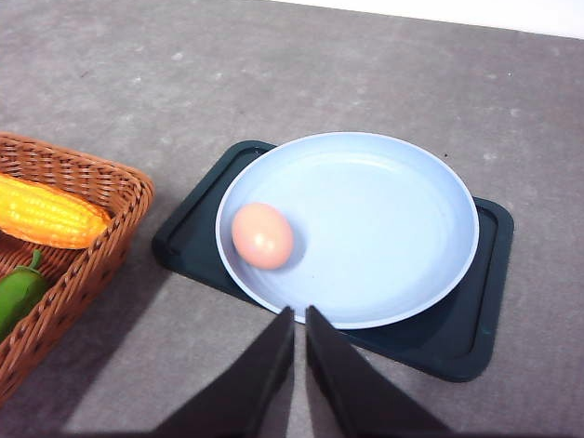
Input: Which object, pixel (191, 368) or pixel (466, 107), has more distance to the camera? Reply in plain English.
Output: When pixel (191, 368) and pixel (466, 107) are compared by camera distance, the farther is pixel (466, 107).
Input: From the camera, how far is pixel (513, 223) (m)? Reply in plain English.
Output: The camera is separated from pixel (513, 223) by 0.340 m.
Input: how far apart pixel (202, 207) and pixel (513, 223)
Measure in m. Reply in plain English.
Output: The vector from pixel (202, 207) to pixel (513, 223) has a length of 0.262 m.
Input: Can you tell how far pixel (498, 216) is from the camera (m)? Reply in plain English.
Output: The distance from the camera to pixel (498, 216) is 0.345 m.
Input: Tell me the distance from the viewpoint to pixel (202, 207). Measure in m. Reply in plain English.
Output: Pixel (202, 207) sits 0.374 m from the camera.
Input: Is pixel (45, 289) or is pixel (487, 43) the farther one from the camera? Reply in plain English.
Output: Looking at pixel (45, 289) and pixel (487, 43), the one further back is pixel (487, 43).
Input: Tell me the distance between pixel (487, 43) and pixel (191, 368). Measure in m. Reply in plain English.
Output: The straight-line distance between pixel (487, 43) and pixel (191, 368) is 0.531 m.
